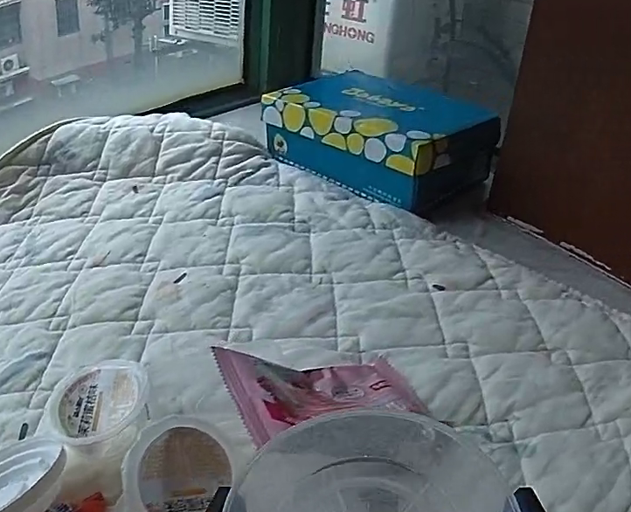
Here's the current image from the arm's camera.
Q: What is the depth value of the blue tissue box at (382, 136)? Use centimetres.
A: about 50.1cm
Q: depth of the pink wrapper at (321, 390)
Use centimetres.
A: about 30.9cm
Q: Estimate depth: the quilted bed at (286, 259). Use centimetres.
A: about 45.9cm
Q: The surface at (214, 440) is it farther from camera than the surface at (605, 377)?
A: no
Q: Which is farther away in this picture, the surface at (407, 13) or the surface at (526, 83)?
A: the surface at (407, 13)
